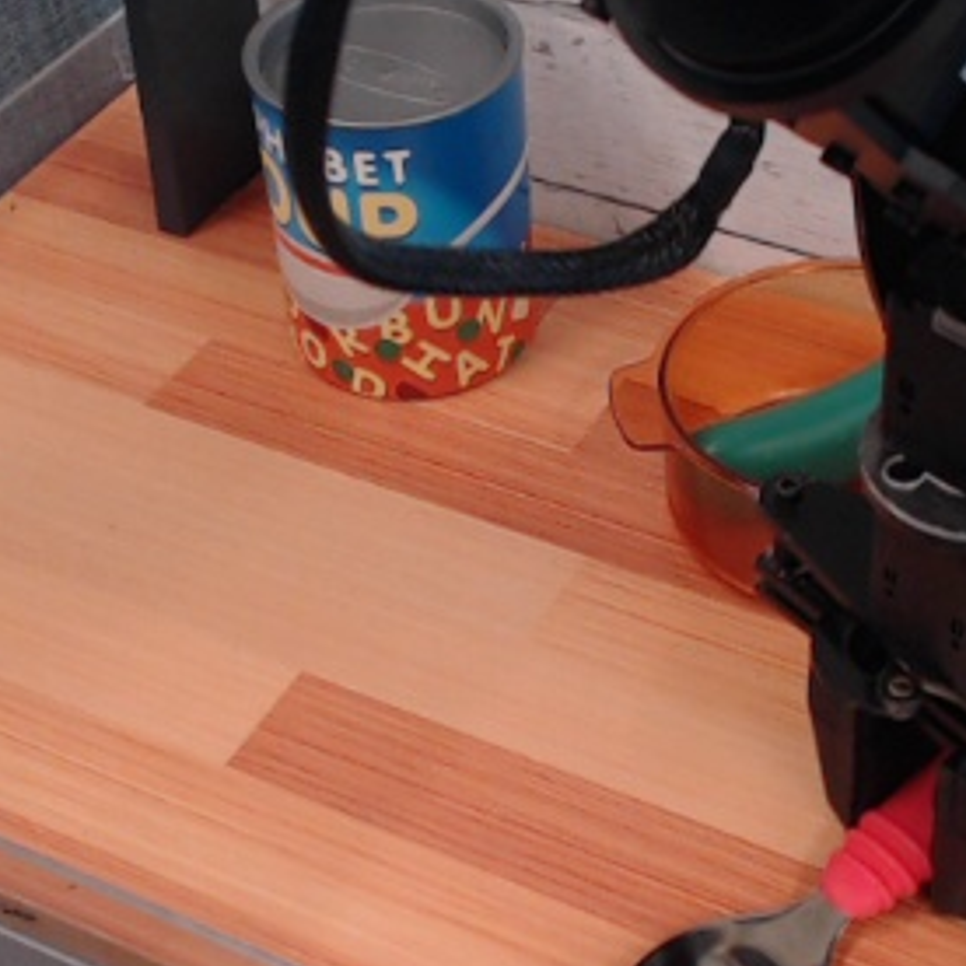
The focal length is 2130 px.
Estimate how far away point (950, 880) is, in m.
0.409
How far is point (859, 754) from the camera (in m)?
0.417
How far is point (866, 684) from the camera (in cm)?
40.2
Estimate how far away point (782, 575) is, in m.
0.421
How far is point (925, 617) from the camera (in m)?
0.372
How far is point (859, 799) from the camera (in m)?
0.429
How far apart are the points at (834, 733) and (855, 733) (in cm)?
0.5
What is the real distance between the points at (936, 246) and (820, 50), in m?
0.104
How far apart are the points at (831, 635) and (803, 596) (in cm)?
1.5
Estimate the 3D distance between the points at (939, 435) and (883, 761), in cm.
10.3
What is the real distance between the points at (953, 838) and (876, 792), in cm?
3.7
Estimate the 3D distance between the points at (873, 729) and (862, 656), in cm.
1.9
